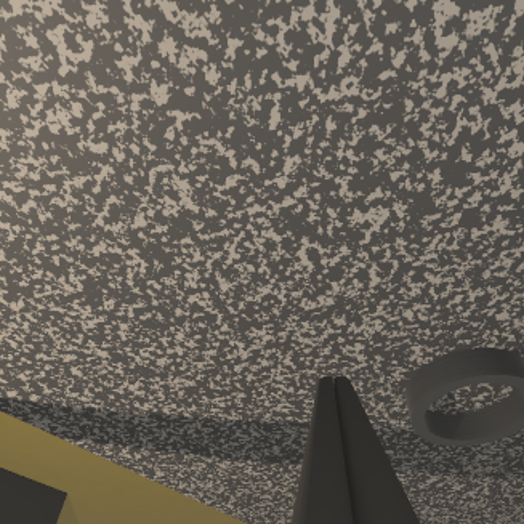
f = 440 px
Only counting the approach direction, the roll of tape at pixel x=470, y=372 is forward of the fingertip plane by 96 millimeters.
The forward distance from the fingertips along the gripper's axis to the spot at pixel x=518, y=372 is 95 millimeters.
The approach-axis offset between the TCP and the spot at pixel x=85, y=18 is 124 millimeters.
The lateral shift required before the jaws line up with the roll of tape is 112 millimeters right.
